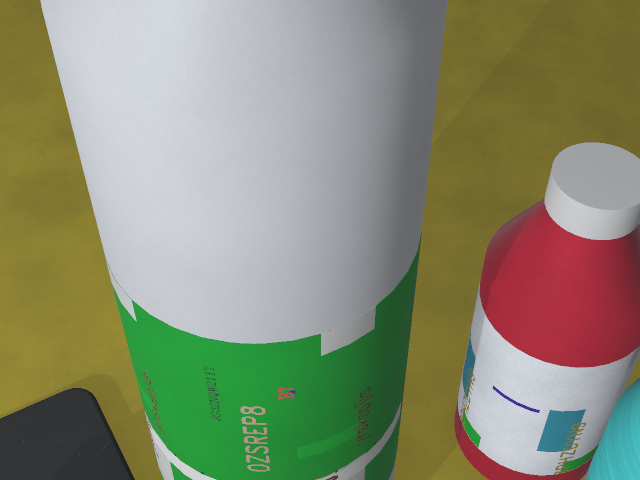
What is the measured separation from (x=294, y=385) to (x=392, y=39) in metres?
0.102

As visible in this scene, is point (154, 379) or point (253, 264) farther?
point (154, 379)

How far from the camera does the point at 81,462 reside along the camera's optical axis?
371mm

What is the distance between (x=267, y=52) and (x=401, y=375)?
144 millimetres

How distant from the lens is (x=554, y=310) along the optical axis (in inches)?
11.66

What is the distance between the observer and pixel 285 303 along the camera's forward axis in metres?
0.219

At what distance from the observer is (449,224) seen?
47.1cm

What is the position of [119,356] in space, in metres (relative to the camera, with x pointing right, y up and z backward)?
(-0.089, -0.052, -0.416)

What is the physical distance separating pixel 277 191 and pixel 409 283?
72 mm

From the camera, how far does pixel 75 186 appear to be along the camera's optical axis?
49.0 cm

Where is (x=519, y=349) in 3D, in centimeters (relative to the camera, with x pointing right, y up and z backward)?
(6.7, -3.6, -31.2)

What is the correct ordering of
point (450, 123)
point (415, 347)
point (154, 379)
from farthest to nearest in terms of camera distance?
1. point (450, 123)
2. point (415, 347)
3. point (154, 379)

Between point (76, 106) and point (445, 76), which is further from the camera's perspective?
point (445, 76)

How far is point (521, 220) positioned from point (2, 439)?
0.224 m

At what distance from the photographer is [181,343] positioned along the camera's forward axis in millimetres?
236

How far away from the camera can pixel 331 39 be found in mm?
173

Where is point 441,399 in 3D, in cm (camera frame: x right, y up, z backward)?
(5.2, -6.8, -40.1)

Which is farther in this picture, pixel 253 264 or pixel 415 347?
pixel 415 347

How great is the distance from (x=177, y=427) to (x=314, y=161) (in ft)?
0.385

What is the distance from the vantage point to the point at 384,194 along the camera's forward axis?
209mm

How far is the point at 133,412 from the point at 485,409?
14.9 centimetres

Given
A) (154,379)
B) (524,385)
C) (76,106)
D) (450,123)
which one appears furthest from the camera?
(450,123)

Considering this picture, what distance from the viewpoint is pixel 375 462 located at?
0.303 m
